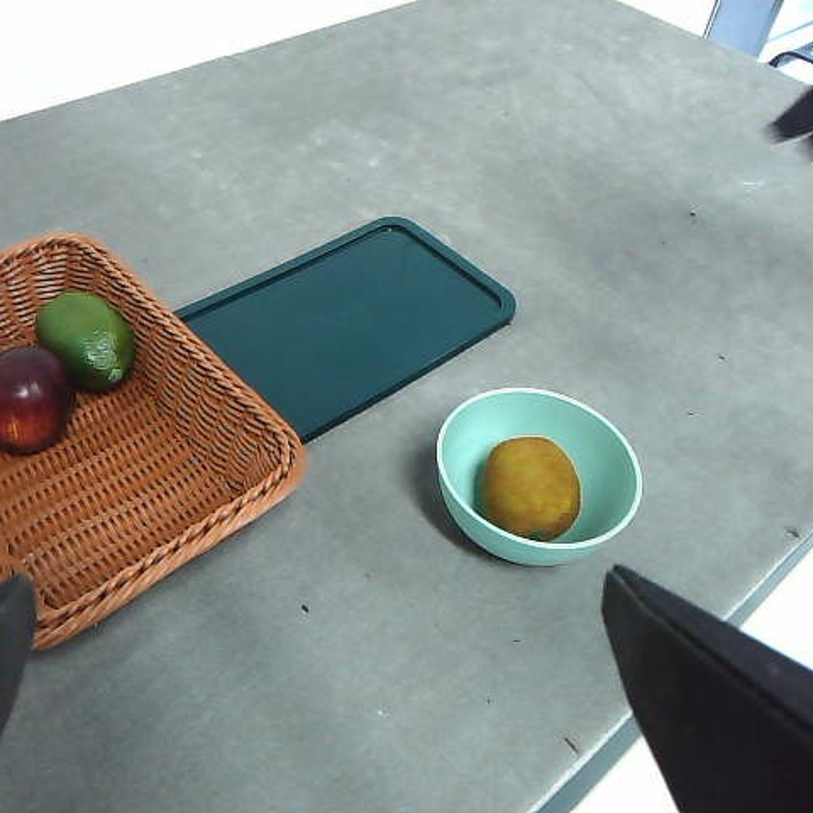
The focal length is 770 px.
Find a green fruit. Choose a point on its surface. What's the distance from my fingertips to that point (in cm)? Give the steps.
Where the fingertips would meet: at (329, 592), depth ≈ 12.3 cm
Green fruit: at (87, 337), depth ≈ 50.6 cm
Forward = object depth - fingertip depth = 50.6 - 12.3 = 38.3 cm
Right of the fingertips ≈ -15.6 cm
Down from the fingertips ≈ -7.5 cm
Total distance = √(forward² + right² + down²) = √(38.3² + (-15.6)² + (-7.5)²) = 42.0 cm
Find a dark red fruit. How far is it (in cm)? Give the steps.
Location: (24, 397)
Edge pixels: (22, 348), (22, 453)
Size in pixels = 453 - 348 = 105 px
Physical size ≈ 6.6 cm
Distance from the camera = focal length · physical size / size in pixels = 770 · 6.6 / 105 = 48.4 cm
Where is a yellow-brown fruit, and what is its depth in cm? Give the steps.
Location: (529, 485)
Edge pixels: (485, 470), (580, 504)
Size in pixels = √((580 - 485)² + (504 - 470)²) = 101 px
Physical size ≈ 5.9 cm
Distance from the camera = focal length · physical size / size in pixels = 770 · 5.9 / 101 = 45.0 cm
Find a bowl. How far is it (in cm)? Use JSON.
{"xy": [461, 442], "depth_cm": 49.6}
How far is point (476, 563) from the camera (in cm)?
47.6
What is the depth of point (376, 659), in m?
0.432
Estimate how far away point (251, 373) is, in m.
0.573
